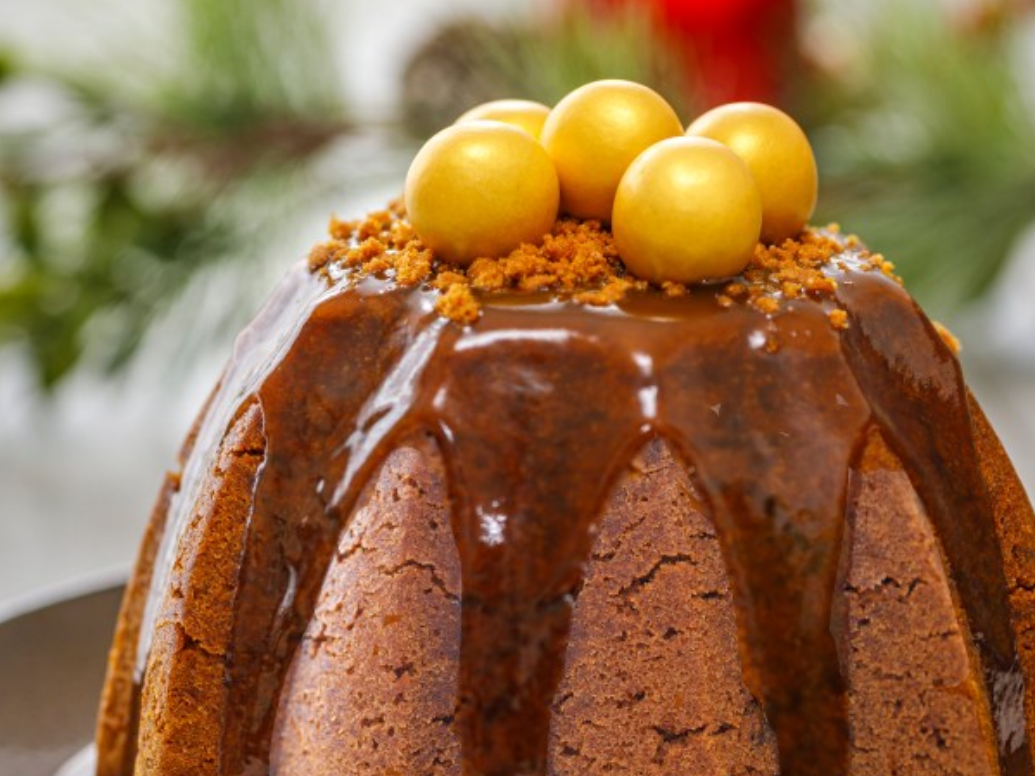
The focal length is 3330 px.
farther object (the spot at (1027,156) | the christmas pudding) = the spot at (1027,156)
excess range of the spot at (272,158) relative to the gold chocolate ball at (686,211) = 302 mm
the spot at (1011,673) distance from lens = 463 mm
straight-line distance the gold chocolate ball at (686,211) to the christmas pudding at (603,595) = 52 mm
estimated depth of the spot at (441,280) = 450 mm
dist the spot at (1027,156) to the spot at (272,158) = 172 mm
